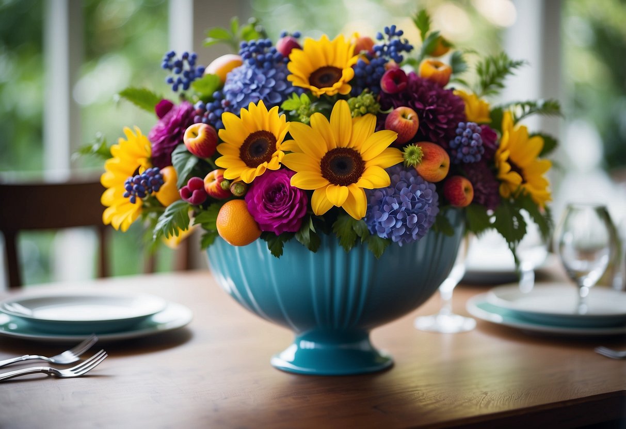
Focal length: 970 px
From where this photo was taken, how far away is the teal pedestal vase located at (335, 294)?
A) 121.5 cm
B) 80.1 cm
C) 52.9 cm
A
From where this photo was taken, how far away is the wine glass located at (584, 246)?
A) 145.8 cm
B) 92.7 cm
A
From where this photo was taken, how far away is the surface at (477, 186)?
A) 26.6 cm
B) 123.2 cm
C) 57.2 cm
B
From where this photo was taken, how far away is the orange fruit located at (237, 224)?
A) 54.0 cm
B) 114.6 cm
B
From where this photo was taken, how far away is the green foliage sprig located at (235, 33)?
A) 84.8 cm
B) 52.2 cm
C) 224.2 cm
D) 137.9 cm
D
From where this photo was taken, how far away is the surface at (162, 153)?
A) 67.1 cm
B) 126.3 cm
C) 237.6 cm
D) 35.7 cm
B
